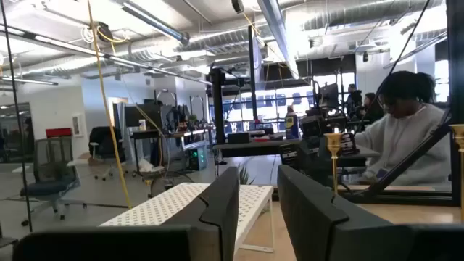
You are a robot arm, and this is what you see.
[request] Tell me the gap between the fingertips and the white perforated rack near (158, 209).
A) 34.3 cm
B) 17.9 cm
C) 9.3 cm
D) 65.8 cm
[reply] A
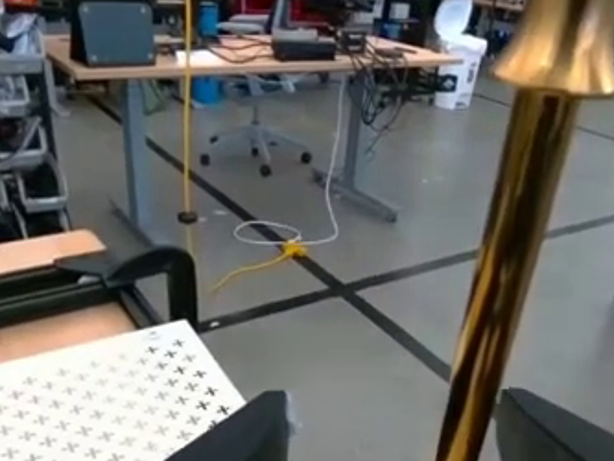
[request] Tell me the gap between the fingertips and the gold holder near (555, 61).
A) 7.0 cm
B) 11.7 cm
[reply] A
